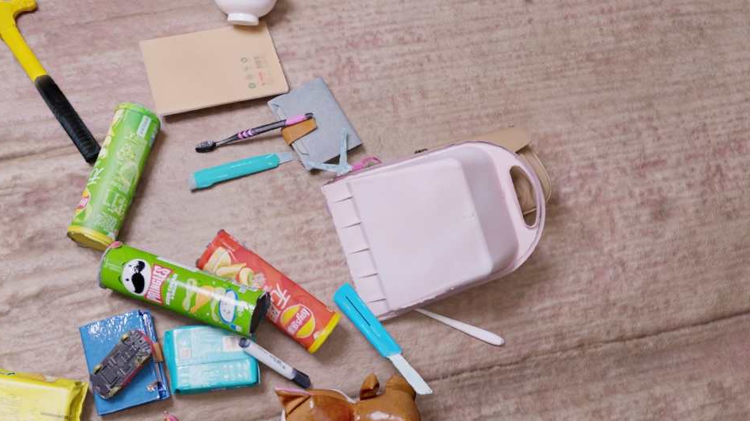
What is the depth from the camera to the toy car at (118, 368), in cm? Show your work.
Edges: (147, 336), (93, 392)
Physical size parallel to the image plane ≈ 10.6 cm
Apparent size = √((147 − 93)² + (392 − 336)²) = 78 px
Focal length ≈ 730 px
Distance = focal length × physical size ÷ apparent size = 730 × 10.6 ÷ 78 = 99.2 cm
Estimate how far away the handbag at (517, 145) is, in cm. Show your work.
Edges: (483, 134), (534, 212)
Physical size parallel to the image plane ≈ 14.1 cm
Apparent size = √((534 − 483)² + (212 − 134)²) = 93 px
Distance = focal length × physical size ÷ apparent size = 730 × 14.1 ÷ 93 = 110.7 cm
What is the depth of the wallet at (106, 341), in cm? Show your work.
Edges: (112, 316), (134, 406)
Physical size parallel to the image plane ≈ 13.1 cm
Apparent size = √((134 − 112)² + (406 − 316)²) = 93 px
Distance = focal length × physical size ÷ apparent size = 730 × 13.1 ÷ 93 = 102.8 cm
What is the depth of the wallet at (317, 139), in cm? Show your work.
Edges: (291, 89), (334, 162)
Physical size parallel to the image plane ≈ 13.1 cm
Apparent size = √((334 − 291)² + (162 − 89)²) = 85 px
Distance = focal length × physical size ÷ apparent size = 730 × 13.1 ÷ 85 = 112.5 cm
